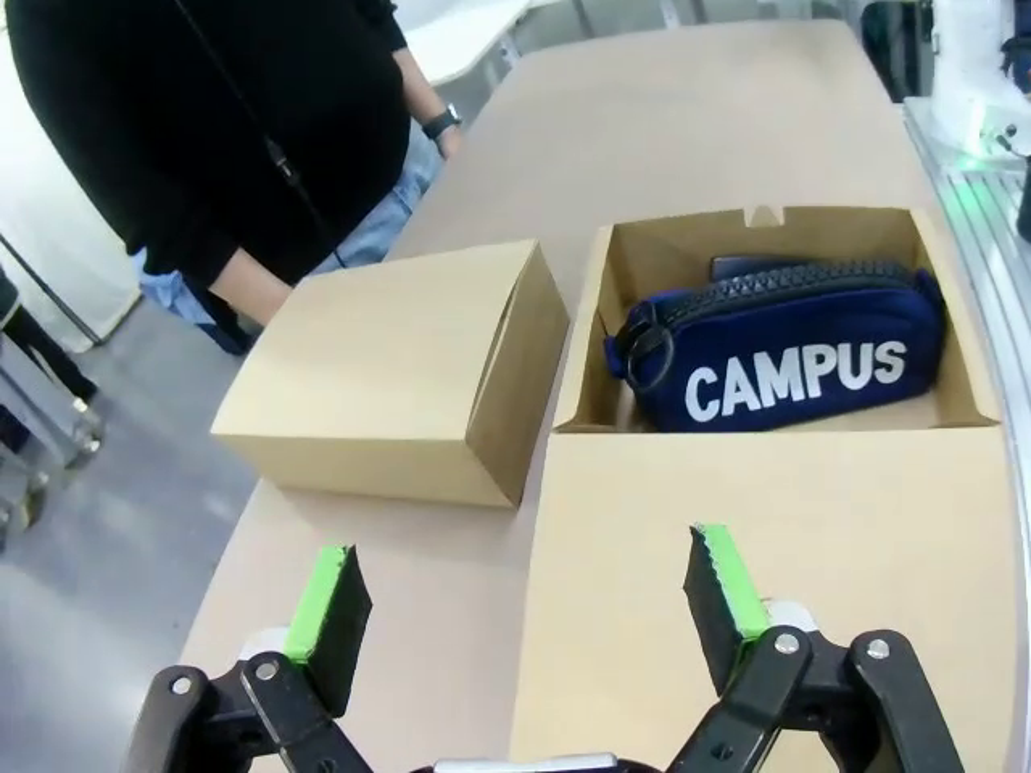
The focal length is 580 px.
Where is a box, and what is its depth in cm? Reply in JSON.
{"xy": [398, 377], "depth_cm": 37.5}
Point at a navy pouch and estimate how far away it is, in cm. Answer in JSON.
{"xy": [778, 347], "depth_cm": 33.3}
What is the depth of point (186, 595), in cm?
142.9
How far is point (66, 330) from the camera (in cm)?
239.2
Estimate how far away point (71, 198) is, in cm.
222.4
